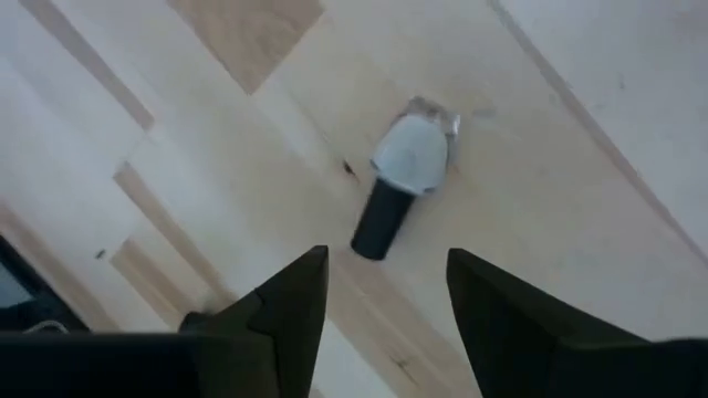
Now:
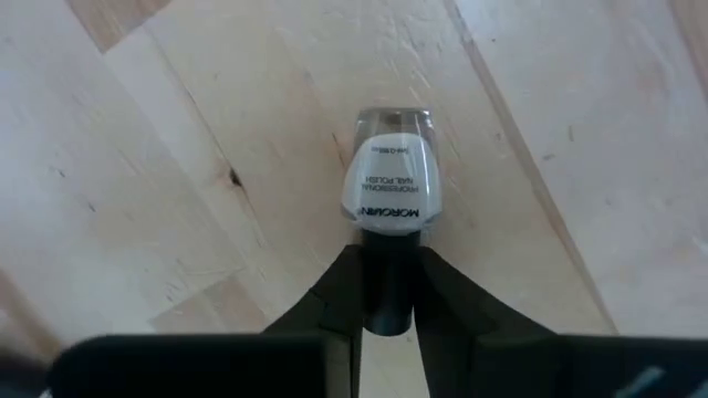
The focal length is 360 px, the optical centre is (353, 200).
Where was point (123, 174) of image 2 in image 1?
[270, 176]
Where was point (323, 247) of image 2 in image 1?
[417, 210]
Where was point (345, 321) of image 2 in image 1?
on the gripper
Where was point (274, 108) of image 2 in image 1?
[368, 111]
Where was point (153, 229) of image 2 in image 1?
[293, 213]
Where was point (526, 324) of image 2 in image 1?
on the gripper
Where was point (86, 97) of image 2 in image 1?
[243, 127]
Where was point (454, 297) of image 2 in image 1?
on the gripper
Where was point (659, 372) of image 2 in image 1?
on the gripper
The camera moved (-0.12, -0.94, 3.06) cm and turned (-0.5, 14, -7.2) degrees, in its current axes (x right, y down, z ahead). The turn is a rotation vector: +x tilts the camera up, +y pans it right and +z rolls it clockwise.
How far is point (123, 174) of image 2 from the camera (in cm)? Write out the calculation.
In image 1: (270, 176)
Lens distortion: small
Without the rotation = (270, 176) rotated by (0.5, -14, 7.2) degrees = (174, 153)
Disparity in x = 174 − 123 = 51 px
Pixels from centre = 174 − 353 = -179 px
Depth = (focal length × move right − pixels from centre × move ahead) / disparity = (360 × (-0.12) − (-179) × 3.06) / 51 = (-43.2 − (-547.74)) / 51 = 504.54 / 51 = 9.9 cm
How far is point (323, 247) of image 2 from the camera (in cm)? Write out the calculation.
In image 1: (417, 210)
Lens distortion: small
Without the rotation = (417, 210) rotated by (0.5, -14, 7.2) degrees = (327, 209)
Disparity in y = 209 − 247 = -38 px
Pixels from centre = 209 − 200 = 9 px
Depth = (focal length × move down − pixels from centre × move ahead) / disparity = (360 × (-0.94) − 9 × 3.06) / (-38) = (-338.4 − 27.54) / (-38) = -365.94 / (-38) = 9.6 cm
